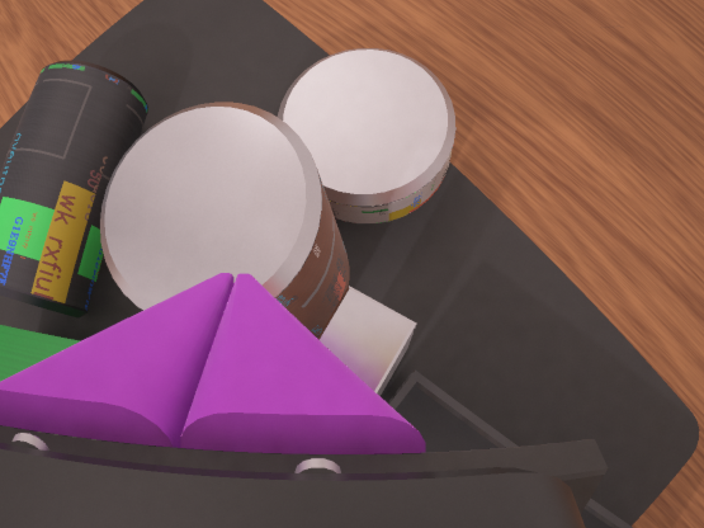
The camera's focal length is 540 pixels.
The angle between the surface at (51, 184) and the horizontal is 32 degrees.
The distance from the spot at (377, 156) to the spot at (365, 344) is 11.2 cm.
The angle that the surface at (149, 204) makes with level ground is 0 degrees.
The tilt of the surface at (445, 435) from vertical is 90 degrees.
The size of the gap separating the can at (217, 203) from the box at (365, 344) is 1.4 cm.
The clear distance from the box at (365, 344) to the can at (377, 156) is 4.9 cm.
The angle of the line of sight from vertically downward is 14 degrees.
